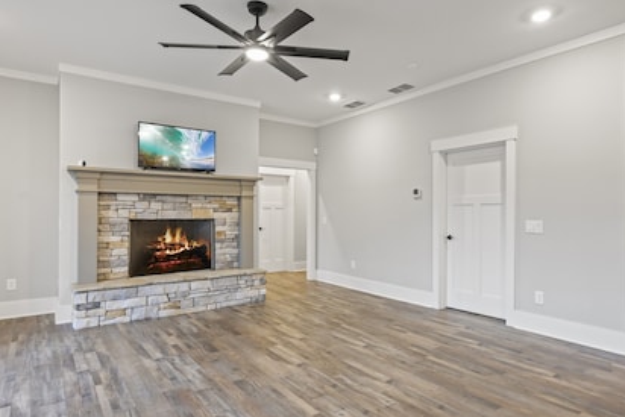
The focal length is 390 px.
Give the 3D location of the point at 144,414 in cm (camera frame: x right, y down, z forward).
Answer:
(-103, 128, 250)

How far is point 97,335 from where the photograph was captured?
4.15m

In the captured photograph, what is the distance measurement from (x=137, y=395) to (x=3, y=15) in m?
3.37

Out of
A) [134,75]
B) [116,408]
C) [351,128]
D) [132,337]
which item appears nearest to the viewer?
[116,408]

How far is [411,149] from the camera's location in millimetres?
5420

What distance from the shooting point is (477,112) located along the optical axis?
4.58 meters

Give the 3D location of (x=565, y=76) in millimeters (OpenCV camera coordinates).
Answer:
(2536, -1316, 3747)

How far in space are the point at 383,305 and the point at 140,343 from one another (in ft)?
9.63

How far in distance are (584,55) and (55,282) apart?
255 inches

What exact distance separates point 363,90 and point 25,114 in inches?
167

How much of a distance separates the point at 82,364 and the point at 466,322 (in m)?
3.80

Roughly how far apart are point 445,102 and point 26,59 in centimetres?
490

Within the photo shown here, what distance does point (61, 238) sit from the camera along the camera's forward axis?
15.4 feet

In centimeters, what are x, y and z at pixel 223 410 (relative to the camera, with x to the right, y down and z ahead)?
(-55, 129, 253)

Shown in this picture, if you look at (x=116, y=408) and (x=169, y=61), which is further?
(x=169, y=61)

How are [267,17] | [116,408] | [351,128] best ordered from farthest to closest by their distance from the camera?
[351,128], [267,17], [116,408]

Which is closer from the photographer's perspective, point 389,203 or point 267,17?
point 267,17

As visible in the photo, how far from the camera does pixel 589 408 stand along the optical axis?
2408mm

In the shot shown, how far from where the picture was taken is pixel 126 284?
4.63 meters

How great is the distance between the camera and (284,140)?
6.88 meters

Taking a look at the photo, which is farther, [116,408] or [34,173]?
[34,173]

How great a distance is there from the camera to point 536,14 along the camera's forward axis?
3.20 meters

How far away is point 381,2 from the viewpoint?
3.12 meters
